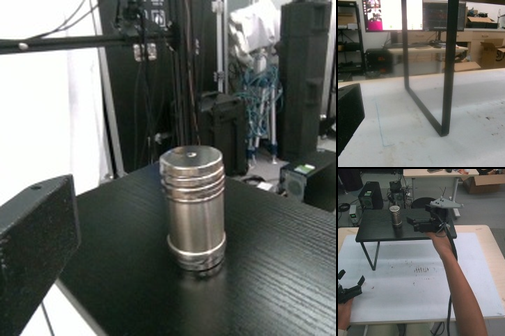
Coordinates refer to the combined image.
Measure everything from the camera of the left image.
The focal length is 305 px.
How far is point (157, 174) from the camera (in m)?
0.365
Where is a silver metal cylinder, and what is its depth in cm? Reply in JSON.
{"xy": [192, 207], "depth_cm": 19.2}
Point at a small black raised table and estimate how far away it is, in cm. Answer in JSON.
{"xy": [291, 279], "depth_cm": 20.1}
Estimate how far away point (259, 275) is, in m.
0.206
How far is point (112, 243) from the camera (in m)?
0.245
